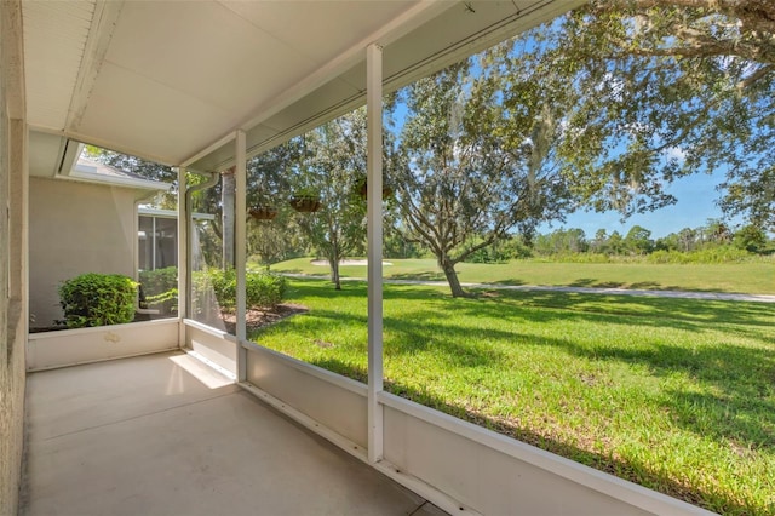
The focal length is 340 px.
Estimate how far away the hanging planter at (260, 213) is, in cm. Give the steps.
Opposite edges: (248, 213), (277, 212)
True size ≈ 37.5 cm
Apparent size = √((277 − 248)² + (213 − 212)²) = 29 px
Distance = focal length × true size ÷ apparent size = 340 × 37.5 ÷ 29 = 439.7 cm
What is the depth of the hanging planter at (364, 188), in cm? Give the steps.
Opposite edges: (356, 185), (390, 196)
True size ≈ 36.7 cm
Apparent size = √((390 − 356)² + (196 − 185)²) = 36 px
Distance = focal length × true size ÷ apparent size = 340 × 36.7 ÷ 36 = 346.6 cm
